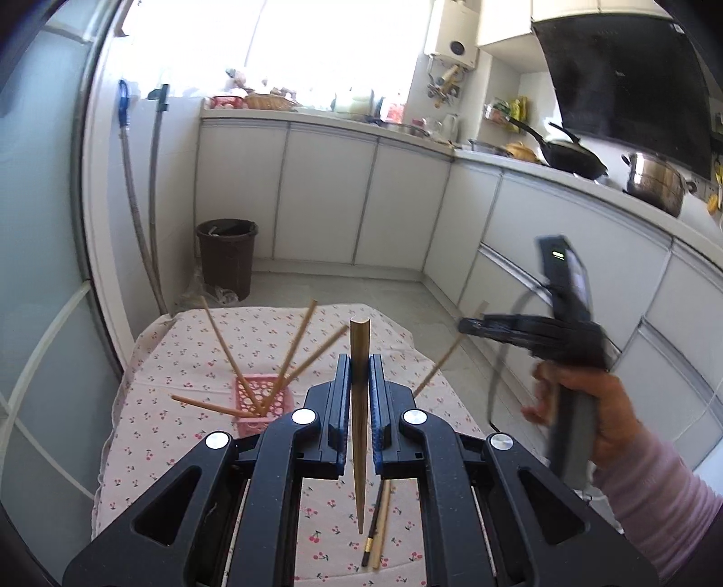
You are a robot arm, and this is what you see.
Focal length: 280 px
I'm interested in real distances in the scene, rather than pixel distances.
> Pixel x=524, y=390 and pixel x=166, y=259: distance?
1343 millimeters
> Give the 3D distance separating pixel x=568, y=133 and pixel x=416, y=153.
736 millimeters
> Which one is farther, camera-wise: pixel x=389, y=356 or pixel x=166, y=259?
pixel x=166, y=259
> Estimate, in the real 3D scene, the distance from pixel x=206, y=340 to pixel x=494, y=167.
1144 millimeters
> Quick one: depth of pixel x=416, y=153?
1181 millimeters
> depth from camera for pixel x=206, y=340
490 millimeters
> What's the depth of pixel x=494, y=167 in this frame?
956 millimeters
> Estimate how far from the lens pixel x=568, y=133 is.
791 millimeters
